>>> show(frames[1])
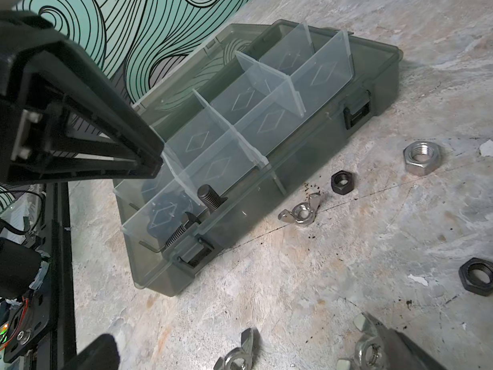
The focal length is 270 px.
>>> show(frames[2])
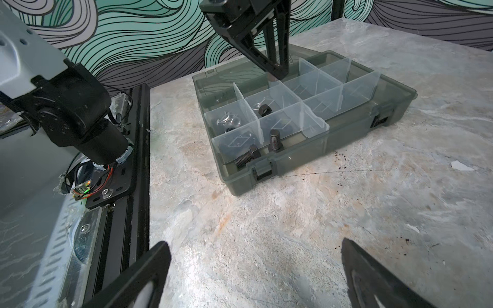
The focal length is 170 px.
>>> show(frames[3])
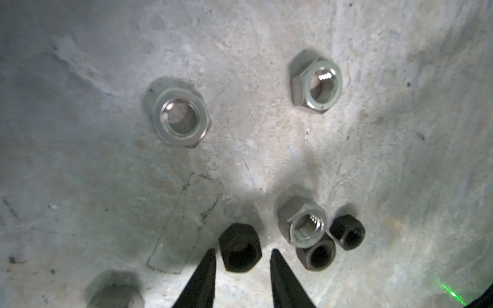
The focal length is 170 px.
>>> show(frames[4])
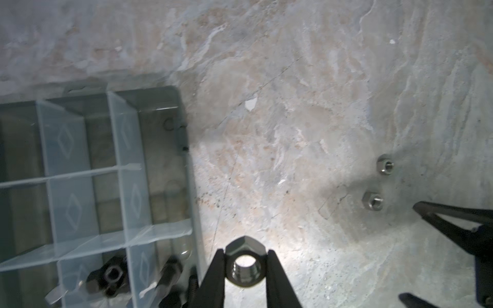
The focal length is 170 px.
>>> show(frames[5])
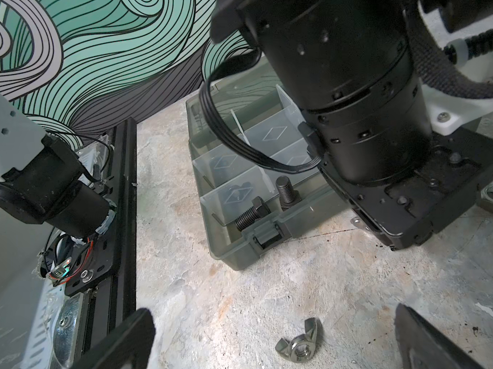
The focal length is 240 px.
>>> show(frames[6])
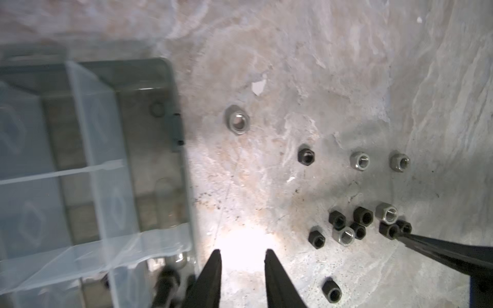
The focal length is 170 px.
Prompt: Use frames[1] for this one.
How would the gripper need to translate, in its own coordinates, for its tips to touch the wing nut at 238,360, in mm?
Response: 6 mm to the left, 106 mm down, 65 mm forward

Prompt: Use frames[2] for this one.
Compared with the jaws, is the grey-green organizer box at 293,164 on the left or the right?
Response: Right

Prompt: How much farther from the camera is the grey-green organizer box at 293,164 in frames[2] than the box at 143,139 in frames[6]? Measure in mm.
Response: 63 mm

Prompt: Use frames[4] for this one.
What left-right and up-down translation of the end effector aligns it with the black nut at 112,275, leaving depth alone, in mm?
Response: 152 mm to the left, 117 mm down

